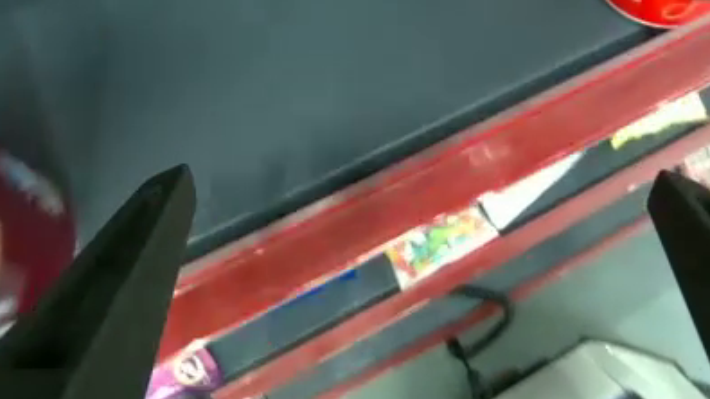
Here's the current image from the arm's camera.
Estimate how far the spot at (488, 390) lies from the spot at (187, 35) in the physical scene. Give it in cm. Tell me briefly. Straight line: 94.7 centimetres.
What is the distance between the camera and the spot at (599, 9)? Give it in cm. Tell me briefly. That's 26.4 centimetres.
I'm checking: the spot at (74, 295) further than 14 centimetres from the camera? Nope.
